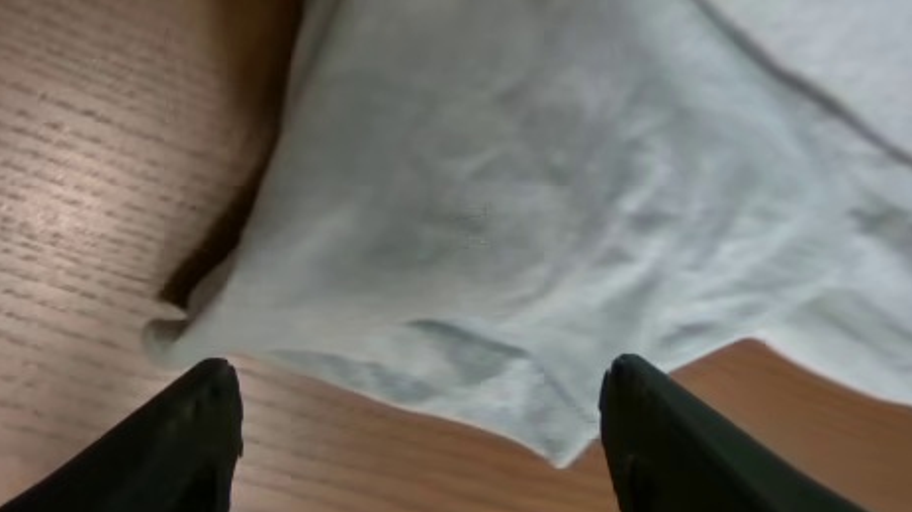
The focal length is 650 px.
end effector to the cloth at x=578, y=188 axial (m): 0.10
lateral move to align with the cloth at x=578, y=188 (m): right by 0.05
